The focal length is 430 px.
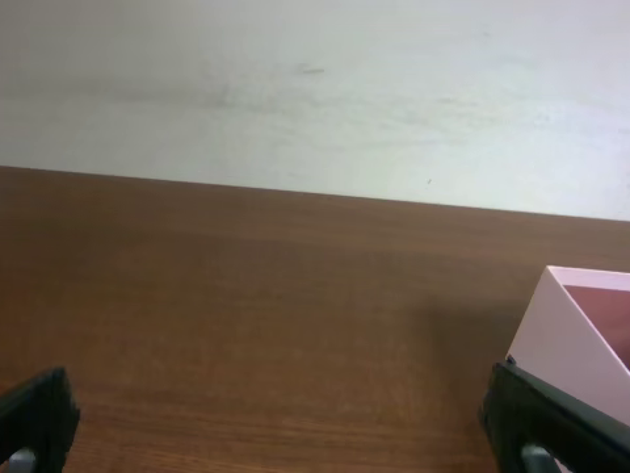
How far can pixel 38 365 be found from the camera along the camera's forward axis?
303 mm

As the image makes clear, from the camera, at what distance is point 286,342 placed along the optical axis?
13.96 inches

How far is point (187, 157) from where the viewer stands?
618mm

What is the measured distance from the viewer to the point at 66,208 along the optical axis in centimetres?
52.5

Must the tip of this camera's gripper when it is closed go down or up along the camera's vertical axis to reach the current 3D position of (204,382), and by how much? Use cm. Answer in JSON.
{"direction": "down", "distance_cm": 7.4}

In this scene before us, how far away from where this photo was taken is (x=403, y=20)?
52.3 centimetres

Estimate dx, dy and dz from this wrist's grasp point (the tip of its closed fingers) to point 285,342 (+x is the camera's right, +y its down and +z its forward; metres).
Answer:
(-0.017, 0.054, 0.260)

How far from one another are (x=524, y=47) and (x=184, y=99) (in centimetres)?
43.8

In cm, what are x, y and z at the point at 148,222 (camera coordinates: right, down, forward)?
(-20.5, -1.7, 51.0)

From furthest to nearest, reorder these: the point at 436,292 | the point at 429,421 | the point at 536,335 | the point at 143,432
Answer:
the point at 436,292 → the point at 536,335 → the point at 429,421 → the point at 143,432

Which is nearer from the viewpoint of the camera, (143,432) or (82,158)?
(143,432)

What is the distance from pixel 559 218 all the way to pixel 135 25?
2.085 ft

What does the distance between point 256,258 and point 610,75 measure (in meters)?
0.484

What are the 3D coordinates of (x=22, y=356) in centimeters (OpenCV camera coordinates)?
(-22.5, 9.3, 30.9)

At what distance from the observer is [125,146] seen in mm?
614

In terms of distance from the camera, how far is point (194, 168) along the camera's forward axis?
2.051 feet

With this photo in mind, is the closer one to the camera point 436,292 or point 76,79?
point 436,292

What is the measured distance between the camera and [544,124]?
1.884 feet

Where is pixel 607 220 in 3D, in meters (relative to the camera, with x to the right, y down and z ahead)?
(0.413, -0.023, 0.634)

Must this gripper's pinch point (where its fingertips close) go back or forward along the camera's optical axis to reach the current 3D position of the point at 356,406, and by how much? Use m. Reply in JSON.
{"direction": "forward", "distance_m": 0.211}

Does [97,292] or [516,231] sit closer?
[97,292]

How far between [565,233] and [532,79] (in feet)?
0.666

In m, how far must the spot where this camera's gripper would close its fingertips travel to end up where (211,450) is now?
0.205

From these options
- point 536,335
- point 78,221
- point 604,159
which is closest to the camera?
point 536,335

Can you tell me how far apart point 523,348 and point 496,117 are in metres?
0.344

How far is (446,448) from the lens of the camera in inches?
11.22

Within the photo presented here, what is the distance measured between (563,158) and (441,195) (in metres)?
0.162
